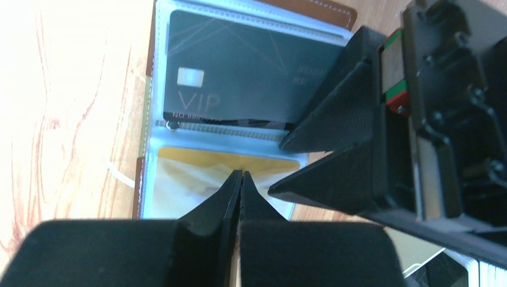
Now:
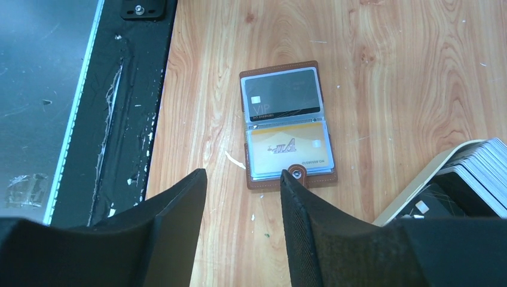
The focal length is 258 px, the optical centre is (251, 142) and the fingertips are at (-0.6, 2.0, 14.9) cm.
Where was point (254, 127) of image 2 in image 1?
[170, 136]
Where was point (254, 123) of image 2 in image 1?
[171, 125]
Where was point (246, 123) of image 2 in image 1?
[152, 122]
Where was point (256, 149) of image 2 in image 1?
[163, 188]
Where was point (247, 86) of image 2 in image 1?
[173, 34]
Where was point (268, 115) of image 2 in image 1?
[208, 119]
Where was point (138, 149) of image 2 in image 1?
out of view
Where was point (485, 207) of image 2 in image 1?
out of view
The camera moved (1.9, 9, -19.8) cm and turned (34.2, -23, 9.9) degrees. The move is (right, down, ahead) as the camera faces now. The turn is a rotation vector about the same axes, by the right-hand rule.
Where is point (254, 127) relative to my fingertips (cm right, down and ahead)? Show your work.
Same point in image 1: (170, 136)
Lens distortion: small
Corrected for the turn = (170, 136) rotated by (-34.2, 23, -9.9) degrees = (289, 314)
Shift in y = 314 - 127 = 187 px
Pixels from centre = 314 - 142 = 172 px
Depth = (focal length * move down - pixels from centre * move ahead) / shift = (258 * 9 - 172 * (-19.8)) / 187 = (2322 - (-3405.6)) / 187 = 5727.6 / 187 = 30.6 cm
Right of the camera = (x - centre x) * depth / focal length = (254 - 251) * 30.6 / 258 = 0.4 cm
Down from the camera = (y - centre y) * depth / focal length = (127 - 142) * 30.6 / 258 = -1.8 cm
Offset = (right, down, depth) - fingertips = (0.4, -1.8, 30.6) - (-0.6, 2.0, 14.9) = (1.0, -3.8, 15.7) cm
Between the fingers? no
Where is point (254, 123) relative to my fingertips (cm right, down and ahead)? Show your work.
Same point in image 1: (171, 125)
Lens distortion: small
Corrected for the turn = (171, 125) rotated by (-34.2, 23, -9.9) degrees = (289, 299)
Shift in y = 299 - 123 = 176 px
Pixels from centre = 299 - 142 = 157 px
Depth = (focal length * move down - pixels from centre * move ahead) / shift = (258 * 9 - 157 * (-19.8)) / 176 = (2322 - (-3108.6)) / 176 = 5430.6 / 176 = 30.9 cm
Right of the camera = (x - centre x) * depth / focal length = (254 - 251) * 30.9 / 258 = 0.4 cm
Down from the camera = (y - centre y) * depth / focal length = (123 - 142) * 30.9 / 258 = -2.3 cm
Offset = (right, down, depth) - fingertips = (0.4, -2.3, 30.9) - (-0.6, 2.0, 14.9) = (1.0, -4.3, 16.0) cm
Between the fingers? no
